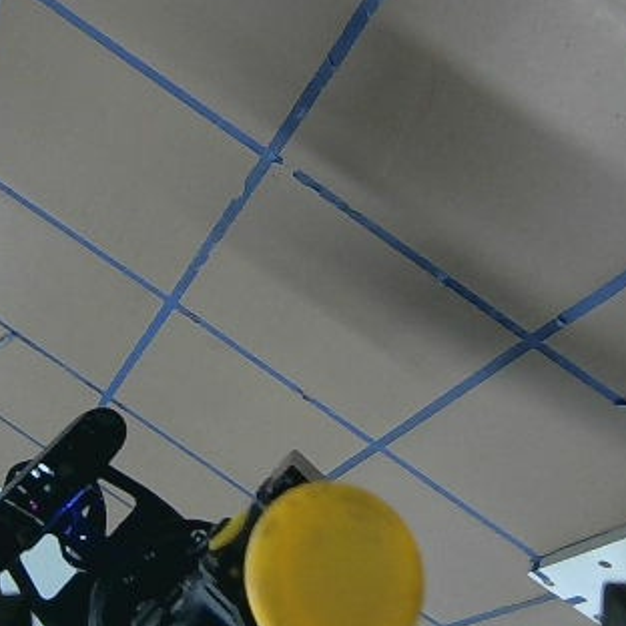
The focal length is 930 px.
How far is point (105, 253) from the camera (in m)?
0.87
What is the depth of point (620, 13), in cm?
49.4
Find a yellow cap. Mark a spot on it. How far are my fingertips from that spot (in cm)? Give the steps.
Where the fingertips would meet: pixel (311, 608), depth ≈ 16.0 cm
Yellow cap: pixel (334, 558), depth ≈ 24.0 cm
Ahead = object depth − fingertip depth = 24.0 − 16.0 = 8.0 cm
Right of the fingertips ≈ 1.2 cm
Down from the fingertips ≈ 1.6 cm
Total distance = √(ahead² + right² + down²) = √(8.0² + 1.2² + 1.6²) = 8.2 cm
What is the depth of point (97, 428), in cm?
41.7
